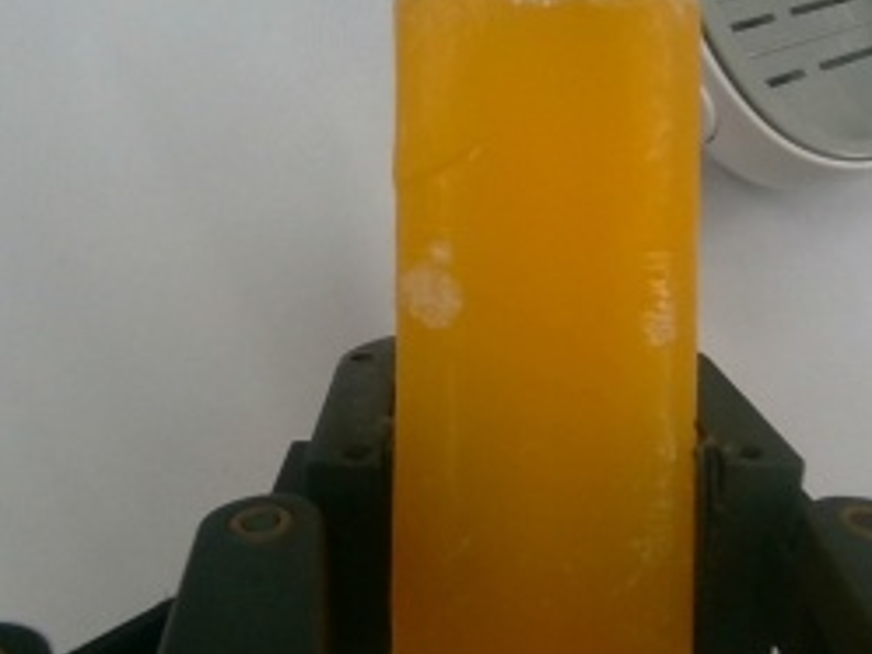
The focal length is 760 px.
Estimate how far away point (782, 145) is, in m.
0.171
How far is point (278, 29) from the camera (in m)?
0.222
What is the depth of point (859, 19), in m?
0.202
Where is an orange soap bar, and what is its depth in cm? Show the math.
Pixel: (544, 155)
Edges: (398, 374), (696, 376)
Size in pixels = sqrt((696 - 398)^2 + (376 - 374)^2) = 298 px
Actual size ≈ 3.0 cm
Distance from the camera = focal length * actual size / size in pixels = 760 * 3.0 / 298 = 7.7 cm
